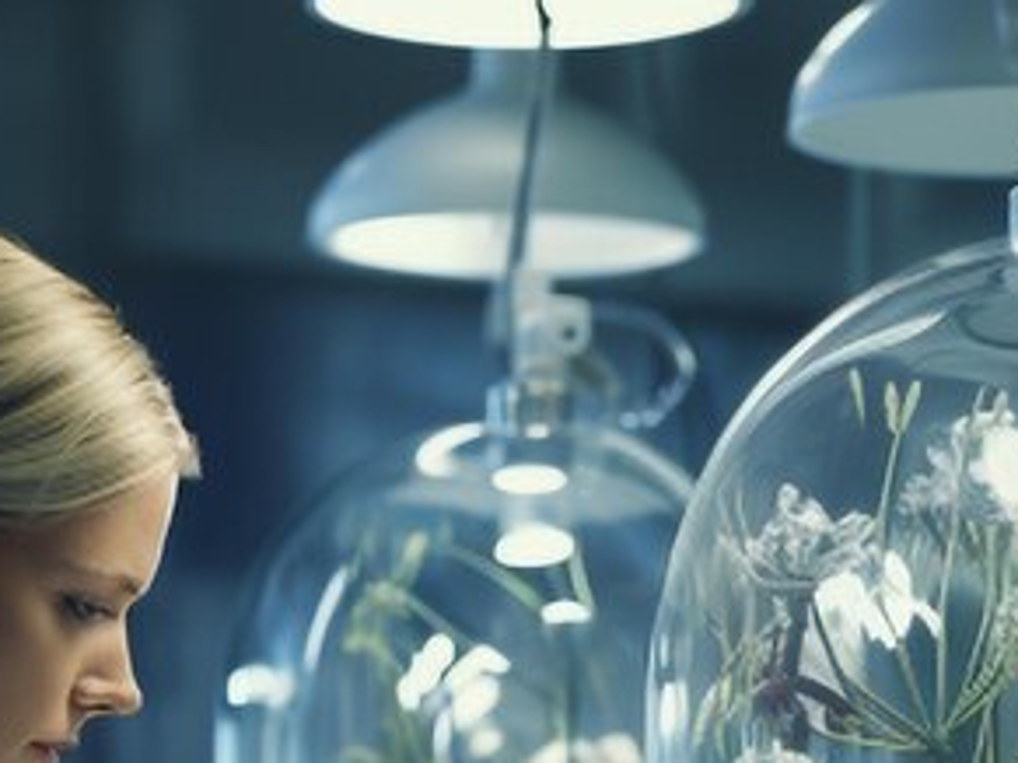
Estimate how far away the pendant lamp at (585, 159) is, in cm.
249.6
